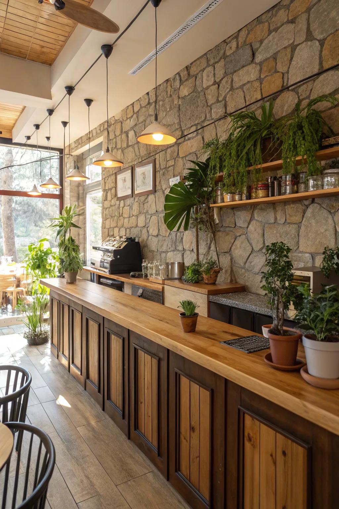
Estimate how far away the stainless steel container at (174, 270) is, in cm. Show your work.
Endpoints: (167, 269), (184, 269)
Actual size: about 20.1 cm
Size in pixels = 184 - 167 = 17 px
Focal length: about 350 px
Depth = focal length * actual size / size in pixels = 350 * 20.1 / 17 = 413.8 cm
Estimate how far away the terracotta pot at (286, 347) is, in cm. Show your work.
Endpoints: (284, 327), (284, 367)
Actual size: about 15.6 cm
Size in pixels = 367 - 327 = 40 px
Depth = focal length * actual size / size in pixels = 350 * 15.6 / 40 = 136.5 cm
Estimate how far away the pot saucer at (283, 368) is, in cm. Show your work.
Endpoints: (264, 356), (304, 365)
Actual size: about 16.7 cm
Size in pixels = sqrt((304 - 264)^2 + (365 - 356)^2) = 41 px
Depth = focal length * actual size / size in pixels = 350 * 16.7 / 41 = 142.6 cm
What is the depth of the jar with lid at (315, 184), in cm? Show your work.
Endpoints: (315, 175), (315, 190)
Actual size: about 10.6 cm
Size in pixels = 190 - 175 = 15 px
Depth = focal length * actual size / size in pixels = 350 * 10.6 / 15 = 247.3 cm
